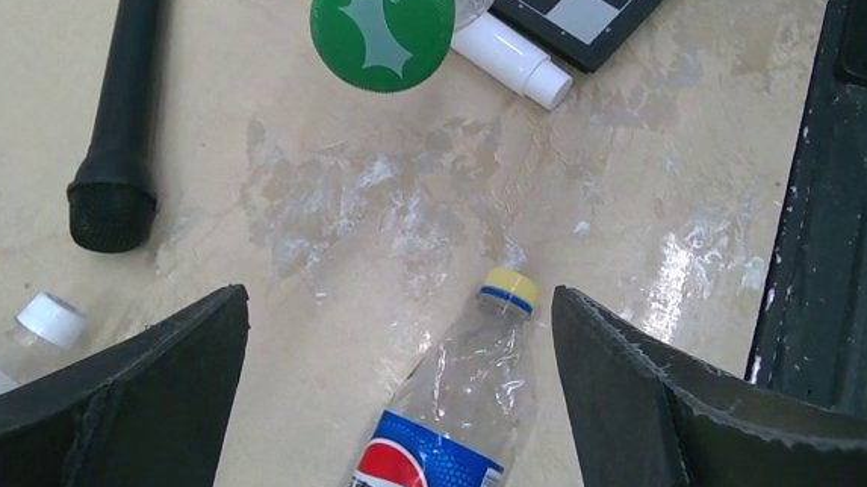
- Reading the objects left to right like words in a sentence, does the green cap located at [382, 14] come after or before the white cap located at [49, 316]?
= after
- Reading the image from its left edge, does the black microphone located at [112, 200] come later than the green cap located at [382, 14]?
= no
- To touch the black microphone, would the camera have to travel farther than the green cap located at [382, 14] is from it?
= yes
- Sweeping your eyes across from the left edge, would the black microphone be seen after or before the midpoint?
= before
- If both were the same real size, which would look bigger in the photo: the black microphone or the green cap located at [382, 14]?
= the green cap
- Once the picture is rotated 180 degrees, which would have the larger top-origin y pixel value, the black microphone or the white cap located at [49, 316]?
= the black microphone
